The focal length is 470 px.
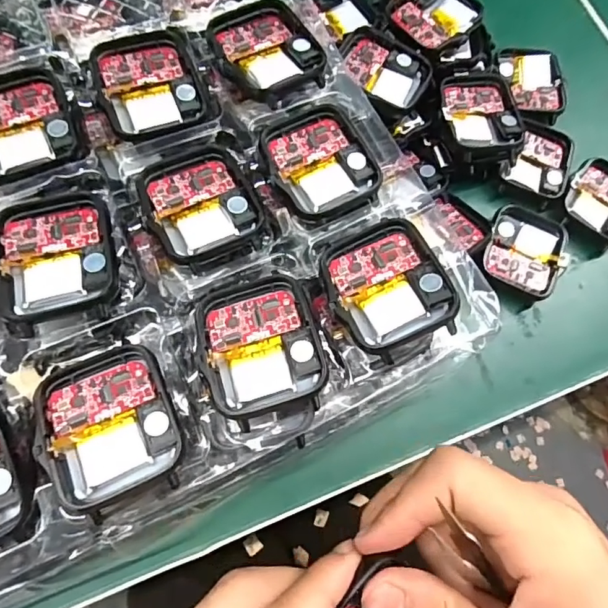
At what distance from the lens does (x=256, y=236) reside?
0.168 meters

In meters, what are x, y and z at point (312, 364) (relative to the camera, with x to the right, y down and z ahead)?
(0.003, 0.019, 0.149)

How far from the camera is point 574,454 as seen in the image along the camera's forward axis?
0.941m

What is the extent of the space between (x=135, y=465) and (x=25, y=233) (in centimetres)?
8.6

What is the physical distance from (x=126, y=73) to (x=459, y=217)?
0.158 meters

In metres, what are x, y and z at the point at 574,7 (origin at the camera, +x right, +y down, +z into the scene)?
(0.166, -0.182, 0.290)

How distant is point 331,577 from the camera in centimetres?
16.2

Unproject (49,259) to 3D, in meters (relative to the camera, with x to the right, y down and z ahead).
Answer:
(-0.084, -0.015, 0.157)

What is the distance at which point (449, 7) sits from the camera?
23.7 centimetres

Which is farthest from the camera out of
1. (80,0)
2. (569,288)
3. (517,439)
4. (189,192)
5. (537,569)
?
(517,439)

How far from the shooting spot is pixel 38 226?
160 millimetres

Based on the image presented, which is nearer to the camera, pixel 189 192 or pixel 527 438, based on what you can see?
pixel 189 192

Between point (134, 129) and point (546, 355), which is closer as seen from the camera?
point (134, 129)

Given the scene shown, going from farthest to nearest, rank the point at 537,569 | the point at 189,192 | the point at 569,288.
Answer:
the point at 569,288, the point at 189,192, the point at 537,569

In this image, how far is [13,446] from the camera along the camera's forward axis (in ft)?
0.454

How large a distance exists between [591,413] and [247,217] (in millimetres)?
1048

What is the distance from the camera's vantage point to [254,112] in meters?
0.185

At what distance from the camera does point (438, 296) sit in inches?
6.02

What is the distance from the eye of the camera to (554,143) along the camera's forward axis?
0.816 ft

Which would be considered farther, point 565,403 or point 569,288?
point 565,403

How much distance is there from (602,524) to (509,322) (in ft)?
3.038

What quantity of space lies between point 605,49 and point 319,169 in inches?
8.82
